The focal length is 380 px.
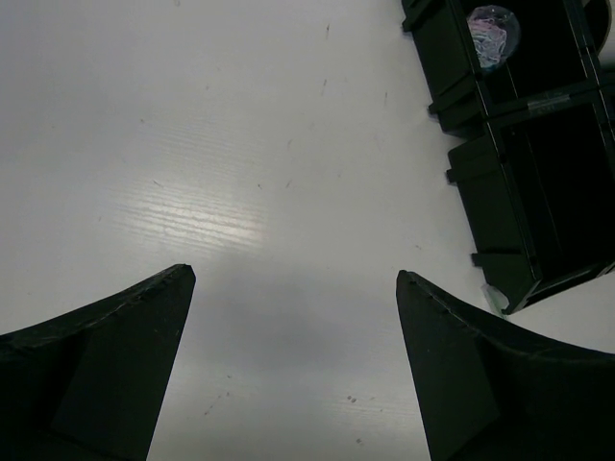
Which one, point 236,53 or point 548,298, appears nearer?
point 236,53

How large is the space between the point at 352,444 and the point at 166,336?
0.971ft

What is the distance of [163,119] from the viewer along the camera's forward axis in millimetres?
335

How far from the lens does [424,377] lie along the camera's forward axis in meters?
0.114

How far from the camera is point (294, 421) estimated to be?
345 mm

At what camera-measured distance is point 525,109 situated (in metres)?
0.317

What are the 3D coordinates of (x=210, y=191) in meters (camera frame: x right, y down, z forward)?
(-0.087, -0.038, 0.340)

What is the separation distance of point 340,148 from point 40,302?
295 mm

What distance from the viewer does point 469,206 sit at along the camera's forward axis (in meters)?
0.376

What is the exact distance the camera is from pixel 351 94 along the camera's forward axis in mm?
371

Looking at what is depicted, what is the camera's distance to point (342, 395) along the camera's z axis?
355 mm

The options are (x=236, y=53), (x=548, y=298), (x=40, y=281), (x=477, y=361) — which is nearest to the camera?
(x=477, y=361)

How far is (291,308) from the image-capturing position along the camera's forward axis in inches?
13.76

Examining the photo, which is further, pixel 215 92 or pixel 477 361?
pixel 215 92

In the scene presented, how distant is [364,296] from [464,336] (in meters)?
0.282

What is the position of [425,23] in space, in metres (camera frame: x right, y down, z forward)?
(0.112, -0.201, 0.356)

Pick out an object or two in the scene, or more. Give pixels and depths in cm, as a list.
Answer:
- black tray (481, 206): 35.5 cm
- glittery tape roll (492, 24): 35.2 cm

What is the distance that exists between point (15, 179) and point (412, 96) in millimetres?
370
